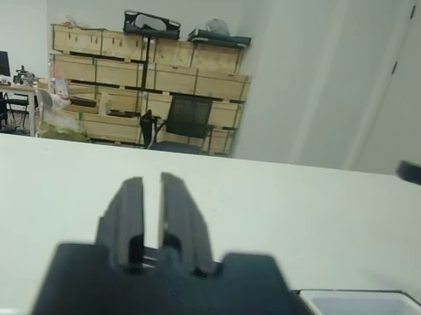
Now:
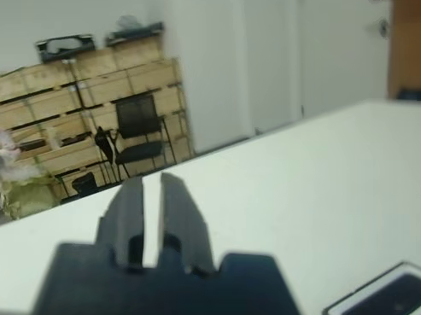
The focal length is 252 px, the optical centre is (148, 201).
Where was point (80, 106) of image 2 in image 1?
[141, 85]
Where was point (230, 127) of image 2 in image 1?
hidden
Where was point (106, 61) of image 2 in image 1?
[182, 54]
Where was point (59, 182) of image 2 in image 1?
hidden
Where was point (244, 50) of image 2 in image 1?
[318, 97]
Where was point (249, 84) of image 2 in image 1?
[309, 131]
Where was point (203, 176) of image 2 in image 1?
[227, 170]
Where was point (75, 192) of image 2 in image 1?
hidden
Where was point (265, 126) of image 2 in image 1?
hidden
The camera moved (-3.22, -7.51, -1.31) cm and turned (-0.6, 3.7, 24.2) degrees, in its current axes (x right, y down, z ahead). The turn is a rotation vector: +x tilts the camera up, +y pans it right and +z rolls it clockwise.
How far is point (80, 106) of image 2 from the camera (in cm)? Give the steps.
Same point in image 1: (141, 85)
Lens distortion: small
Corrected for the turn = (141, 85) rotated by (0.6, -3.7, -24.2) degrees = (77, 97)
Shift in y = 97 - 106 = -9 px, too small to triangulate
Depth ~ 245.5 cm
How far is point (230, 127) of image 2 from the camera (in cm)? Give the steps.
Same point in image 1: hidden, so can't triangulate
Depth ~ 269.8 cm
